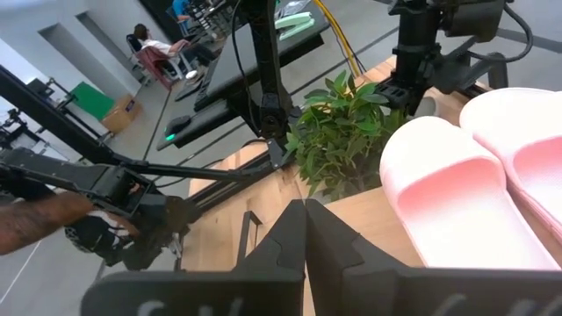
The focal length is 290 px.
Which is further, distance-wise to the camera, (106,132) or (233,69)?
(106,132)

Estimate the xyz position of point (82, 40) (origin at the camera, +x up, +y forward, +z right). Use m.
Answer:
(2.367, 5.587, -3.891)

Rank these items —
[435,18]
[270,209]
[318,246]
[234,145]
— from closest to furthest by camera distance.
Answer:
[318,246], [435,18], [270,209], [234,145]

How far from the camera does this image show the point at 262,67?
22.16 inches

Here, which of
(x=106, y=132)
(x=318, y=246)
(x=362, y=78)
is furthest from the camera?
(x=106, y=132)

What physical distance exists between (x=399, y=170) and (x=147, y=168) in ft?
1.886

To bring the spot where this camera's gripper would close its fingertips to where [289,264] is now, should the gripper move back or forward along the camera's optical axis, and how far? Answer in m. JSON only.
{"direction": "back", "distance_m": 0.049}

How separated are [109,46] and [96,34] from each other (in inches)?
12.24

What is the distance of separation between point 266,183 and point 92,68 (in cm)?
658.5

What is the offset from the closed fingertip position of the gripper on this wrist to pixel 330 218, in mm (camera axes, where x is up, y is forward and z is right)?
(1, -23, 5)

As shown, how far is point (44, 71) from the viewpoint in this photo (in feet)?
16.736

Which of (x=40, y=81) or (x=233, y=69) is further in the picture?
(x=40, y=81)

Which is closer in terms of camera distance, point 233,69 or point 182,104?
point 233,69

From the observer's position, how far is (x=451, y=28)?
0.407 metres

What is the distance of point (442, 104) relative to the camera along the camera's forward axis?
1.897 ft

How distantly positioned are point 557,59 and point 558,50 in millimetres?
74

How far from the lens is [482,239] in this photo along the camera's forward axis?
0.228 metres

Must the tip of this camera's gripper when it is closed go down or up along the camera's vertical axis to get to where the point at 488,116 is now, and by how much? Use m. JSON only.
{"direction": "up", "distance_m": 0.061}

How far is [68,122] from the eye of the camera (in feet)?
1.920

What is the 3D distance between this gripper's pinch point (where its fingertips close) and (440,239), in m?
0.196

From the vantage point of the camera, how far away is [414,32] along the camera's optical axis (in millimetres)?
416

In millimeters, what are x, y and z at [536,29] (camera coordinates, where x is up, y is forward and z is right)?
(823, 1778, 1621)

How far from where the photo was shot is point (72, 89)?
5.406 m

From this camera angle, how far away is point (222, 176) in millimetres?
713

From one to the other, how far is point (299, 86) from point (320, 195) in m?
2.568

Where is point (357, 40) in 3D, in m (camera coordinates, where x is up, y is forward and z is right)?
(1.236, 2.936, 0.817)

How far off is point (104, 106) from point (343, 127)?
6588 mm
